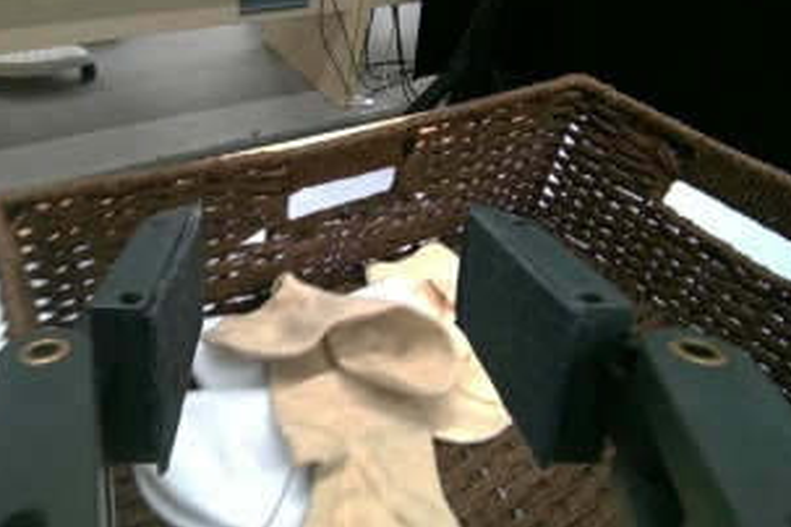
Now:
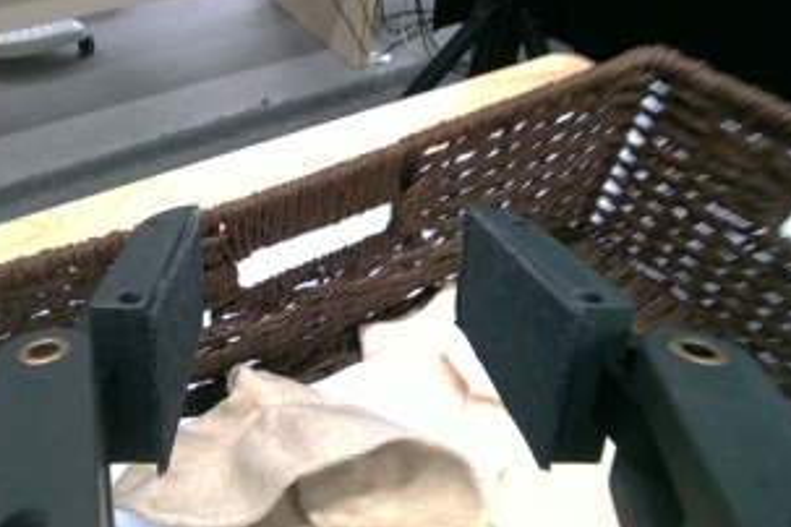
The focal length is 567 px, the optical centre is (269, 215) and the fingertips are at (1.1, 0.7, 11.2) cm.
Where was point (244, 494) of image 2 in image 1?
[295, 339]
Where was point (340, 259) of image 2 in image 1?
[357, 206]
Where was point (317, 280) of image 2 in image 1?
[340, 219]
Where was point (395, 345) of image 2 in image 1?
[391, 277]
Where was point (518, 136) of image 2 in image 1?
[485, 128]
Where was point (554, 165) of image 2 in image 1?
[511, 155]
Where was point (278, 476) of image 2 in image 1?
[319, 327]
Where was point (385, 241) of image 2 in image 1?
[389, 196]
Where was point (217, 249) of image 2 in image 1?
[279, 180]
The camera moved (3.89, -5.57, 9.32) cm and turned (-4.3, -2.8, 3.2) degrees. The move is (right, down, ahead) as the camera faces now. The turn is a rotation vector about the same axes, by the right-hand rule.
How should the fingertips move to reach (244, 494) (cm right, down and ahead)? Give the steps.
In image 1: (295, 339)
Lens distortion: small
Corrected for the turn = (295, 339) rotated by (4.3, 2.8, -3.2) degrees = (328, 293)
Shift in y = 293 - 494 = -201 px
Pixels from centre = 293 - 215 = 78 px
Depth = (focal length * move down - pixels from centre * move ahead) / shift = (567 * (-5.57) - 78 * 9.32) / (-201) = (-3158.19 - 726.96) / (-201) = -3885.15 / (-201) = 19.3 cm
Right of the camera = (x - centre x) * depth / focal length = (244 - 269) * 19.3 / 567 = -0.9 cm
Down from the camera = (y - centre y) * depth / focal length = (494 - 215) * 19.3 / 567 = 9.5 cm
From the fingertips = (right, down, depth) - fingertips = (-0.9, 9.5, 19.3) - (1.1, 0.7, 11.2) = (-2.0, 8.8, 8.1) cm
Would closing now pinch that exact spot? no
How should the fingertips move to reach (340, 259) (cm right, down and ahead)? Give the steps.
In image 1: (357, 206)
Lens distortion: small
Corrected for the turn = (357, 206) rotated by (4.3, 2.8, -3.2) degrees = (384, 157)
Shift in y = 157 - 259 = -102 px
Pixels from centre = 157 - 215 = -58 px
Depth = (focal length * move down - pixels from centre * move ahead) / shift = (567 * (-5.57) - (-58) * 9.32) / (-102) = (-3158.19 - (-540.56)) / (-102) = -2617.63 / (-102) = 25.7 cm
Right of the camera = (x - centre x) * depth / focal length = (340 - 269) * 25.7 / 567 = 3.2 cm
Down from the camera = (y - centre y) * depth / focal length = (259 - 215) * 25.7 / 567 = 2.0 cm
From the fingertips = (right, down, depth) - fingertips = (3.2, 2.0, 25.7) - (1.1, 0.7, 11.2) = (2.1, 1.3, 14.5) cm
Would closing now pinch that exact spot? no
